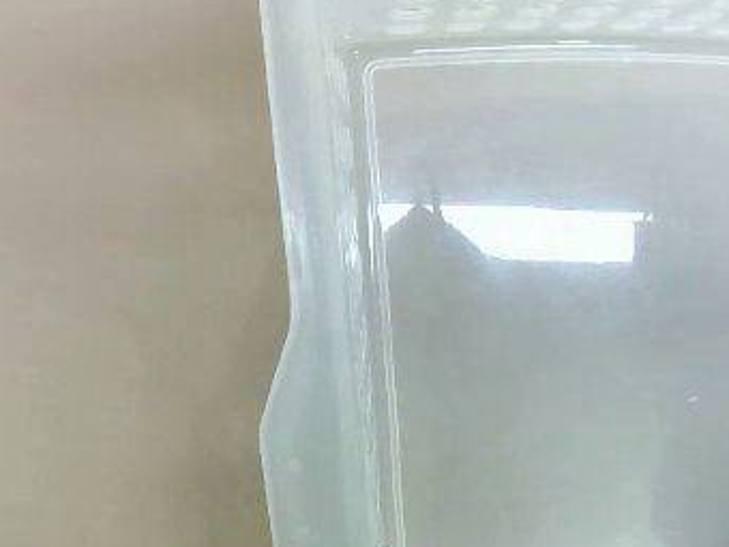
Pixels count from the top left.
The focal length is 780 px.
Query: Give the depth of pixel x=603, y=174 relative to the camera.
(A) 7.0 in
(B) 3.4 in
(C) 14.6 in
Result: A
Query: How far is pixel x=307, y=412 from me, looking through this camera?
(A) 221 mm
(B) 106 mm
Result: B
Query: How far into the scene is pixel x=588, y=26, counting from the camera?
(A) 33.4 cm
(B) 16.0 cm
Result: B
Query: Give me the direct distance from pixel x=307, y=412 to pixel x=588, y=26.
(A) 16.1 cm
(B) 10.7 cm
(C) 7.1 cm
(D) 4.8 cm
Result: B
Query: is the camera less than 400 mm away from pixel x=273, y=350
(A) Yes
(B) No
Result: A
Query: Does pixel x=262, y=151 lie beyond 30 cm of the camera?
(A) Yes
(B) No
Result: B
